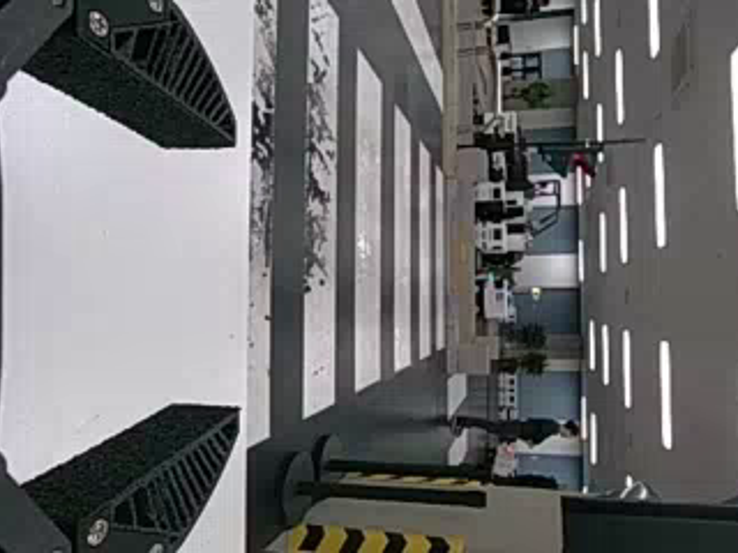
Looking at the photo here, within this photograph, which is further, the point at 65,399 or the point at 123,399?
the point at 123,399

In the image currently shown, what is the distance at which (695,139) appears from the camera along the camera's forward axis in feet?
14.835

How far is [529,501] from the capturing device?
99.00 inches

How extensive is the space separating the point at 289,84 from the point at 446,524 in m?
2.175

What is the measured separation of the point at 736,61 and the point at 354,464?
3.986 meters

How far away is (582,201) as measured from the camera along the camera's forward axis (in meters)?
11.344

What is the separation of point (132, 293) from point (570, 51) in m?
12.811

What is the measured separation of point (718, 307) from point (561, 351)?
8.619m

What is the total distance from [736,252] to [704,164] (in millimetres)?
1097

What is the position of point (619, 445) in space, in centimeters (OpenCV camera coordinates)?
(435.5, 295.9, 830.1)

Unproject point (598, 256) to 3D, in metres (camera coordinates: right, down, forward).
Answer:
(5.104, -0.439, 10.665)

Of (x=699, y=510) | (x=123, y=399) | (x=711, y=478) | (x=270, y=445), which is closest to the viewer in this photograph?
(x=123, y=399)

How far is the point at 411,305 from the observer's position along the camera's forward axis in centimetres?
457.4

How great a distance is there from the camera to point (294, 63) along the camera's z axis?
95.10 inches

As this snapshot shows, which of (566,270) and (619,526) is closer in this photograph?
(619,526)

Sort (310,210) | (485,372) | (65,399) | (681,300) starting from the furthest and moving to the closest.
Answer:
(485,372)
(681,300)
(310,210)
(65,399)

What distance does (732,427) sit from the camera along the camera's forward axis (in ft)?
12.199

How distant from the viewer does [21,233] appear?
362 millimetres

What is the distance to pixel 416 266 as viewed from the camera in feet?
15.746

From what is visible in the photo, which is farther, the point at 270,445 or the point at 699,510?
the point at 270,445

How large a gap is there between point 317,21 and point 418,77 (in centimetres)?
252.8

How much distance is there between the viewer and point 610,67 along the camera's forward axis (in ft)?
28.974

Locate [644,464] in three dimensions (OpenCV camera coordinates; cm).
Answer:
(379.3, 259.6, 652.2)
